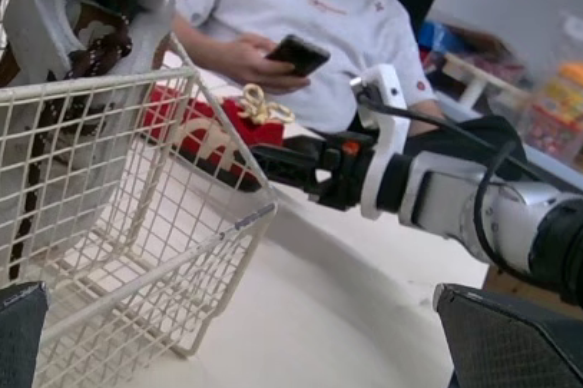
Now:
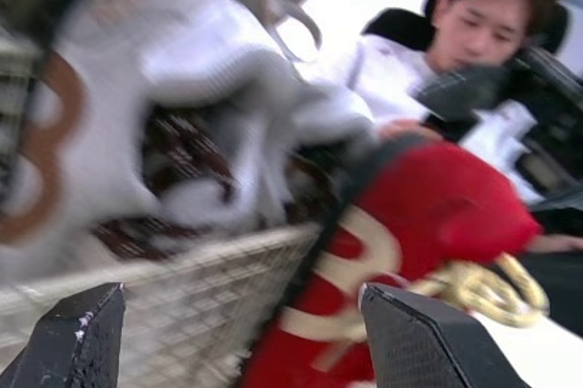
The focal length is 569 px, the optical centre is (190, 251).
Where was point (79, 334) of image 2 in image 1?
on the gripper
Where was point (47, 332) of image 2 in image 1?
on the gripper
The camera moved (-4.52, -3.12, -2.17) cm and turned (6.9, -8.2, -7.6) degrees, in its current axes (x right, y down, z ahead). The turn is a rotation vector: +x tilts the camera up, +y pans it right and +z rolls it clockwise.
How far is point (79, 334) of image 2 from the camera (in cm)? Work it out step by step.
In image 1: it moves with the camera, so can't triangulate
Depth ~ 7.5 cm
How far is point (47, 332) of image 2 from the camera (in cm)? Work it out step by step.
In image 1: it moves with the camera, so can't triangulate
Depth ~ 7.6 cm
